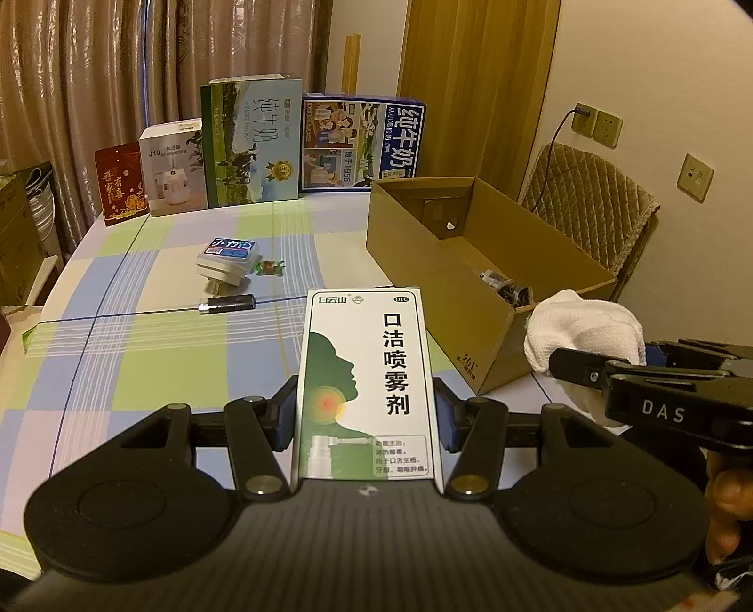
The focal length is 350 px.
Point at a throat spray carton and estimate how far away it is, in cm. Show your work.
Location: (365, 386)
Edge pixels: (298, 387), (432, 389)
Apparent span = √((432 − 298)² + (389 − 387)²) = 134 px
True span ≈ 5.2 cm
Distance = focal length × true span / apparent span = 350 × 5.2 / 134 = 13.6 cm
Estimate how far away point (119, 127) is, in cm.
112.1
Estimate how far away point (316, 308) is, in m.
0.16
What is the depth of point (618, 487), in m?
0.05
